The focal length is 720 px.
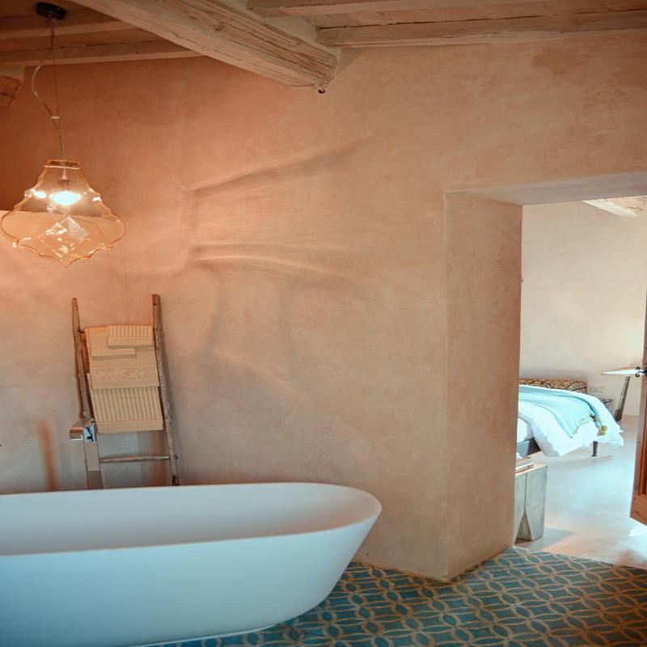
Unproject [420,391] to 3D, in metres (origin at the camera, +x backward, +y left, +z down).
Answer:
(-3.13, -0.42, 0.30)

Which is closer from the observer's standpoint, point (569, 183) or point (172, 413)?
point (569, 183)

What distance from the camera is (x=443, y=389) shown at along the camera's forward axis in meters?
3.09

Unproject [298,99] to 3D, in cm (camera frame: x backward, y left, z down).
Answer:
(-328, 12, -101)

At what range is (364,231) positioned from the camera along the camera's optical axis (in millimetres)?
3193

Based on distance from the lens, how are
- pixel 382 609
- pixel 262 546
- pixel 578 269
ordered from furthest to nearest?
pixel 578 269
pixel 382 609
pixel 262 546

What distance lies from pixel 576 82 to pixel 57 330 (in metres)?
2.75

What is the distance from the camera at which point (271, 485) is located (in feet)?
10.6

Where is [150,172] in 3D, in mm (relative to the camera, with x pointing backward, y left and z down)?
(-3709, 889, -773)

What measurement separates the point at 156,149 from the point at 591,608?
290 centimetres

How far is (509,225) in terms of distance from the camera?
3363 mm

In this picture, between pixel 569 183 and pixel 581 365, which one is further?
pixel 581 365

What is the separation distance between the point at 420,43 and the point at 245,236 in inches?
47.8

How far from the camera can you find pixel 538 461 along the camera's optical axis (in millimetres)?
5938

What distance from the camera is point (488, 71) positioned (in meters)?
2.87

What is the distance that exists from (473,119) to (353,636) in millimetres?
2075

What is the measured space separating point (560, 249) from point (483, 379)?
499 cm

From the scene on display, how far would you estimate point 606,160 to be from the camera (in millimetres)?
2695

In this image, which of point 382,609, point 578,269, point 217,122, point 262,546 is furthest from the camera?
point 578,269

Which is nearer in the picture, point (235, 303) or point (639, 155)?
point (639, 155)

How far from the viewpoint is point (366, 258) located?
3.20m

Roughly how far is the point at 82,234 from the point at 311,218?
1056mm

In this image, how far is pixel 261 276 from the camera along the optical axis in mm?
3465
